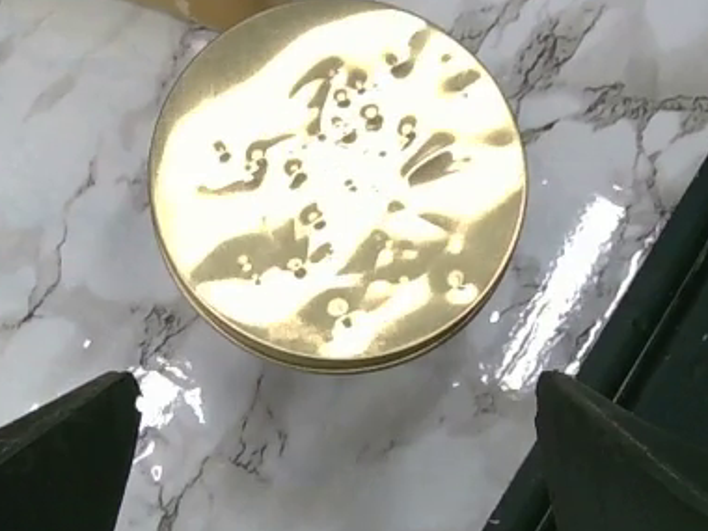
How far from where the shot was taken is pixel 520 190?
0.161 meters

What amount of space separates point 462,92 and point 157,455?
133mm

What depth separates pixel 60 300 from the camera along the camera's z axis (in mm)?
217

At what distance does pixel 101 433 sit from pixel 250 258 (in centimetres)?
4.7

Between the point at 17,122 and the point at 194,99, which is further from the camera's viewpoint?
the point at 17,122

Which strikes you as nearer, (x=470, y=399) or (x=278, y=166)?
(x=278, y=166)

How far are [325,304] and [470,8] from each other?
0.442 feet

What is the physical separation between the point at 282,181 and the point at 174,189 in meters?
0.023

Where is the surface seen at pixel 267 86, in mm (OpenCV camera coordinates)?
(-19, -40, 165)

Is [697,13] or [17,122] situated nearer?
[17,122]

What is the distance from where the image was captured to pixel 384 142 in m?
0.162

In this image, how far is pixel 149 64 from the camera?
23.2cm

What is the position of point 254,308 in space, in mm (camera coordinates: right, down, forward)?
(-21, 9, 154)

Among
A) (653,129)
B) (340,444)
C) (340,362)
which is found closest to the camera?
(340,362)

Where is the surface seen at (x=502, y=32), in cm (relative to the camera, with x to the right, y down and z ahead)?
(4.8, -7.6, 24.1)

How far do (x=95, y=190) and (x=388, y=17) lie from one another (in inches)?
4.24

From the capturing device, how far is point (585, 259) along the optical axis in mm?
230

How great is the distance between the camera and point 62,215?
8.72 inches

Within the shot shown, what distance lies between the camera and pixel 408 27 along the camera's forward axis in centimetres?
16.8

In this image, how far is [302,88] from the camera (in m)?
0.165

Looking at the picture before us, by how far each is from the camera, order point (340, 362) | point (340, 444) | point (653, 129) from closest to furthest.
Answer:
point (340, 362) < point (340, 444) < point (653, 129)

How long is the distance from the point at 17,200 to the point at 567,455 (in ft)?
0.579

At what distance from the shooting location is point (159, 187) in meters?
0.159
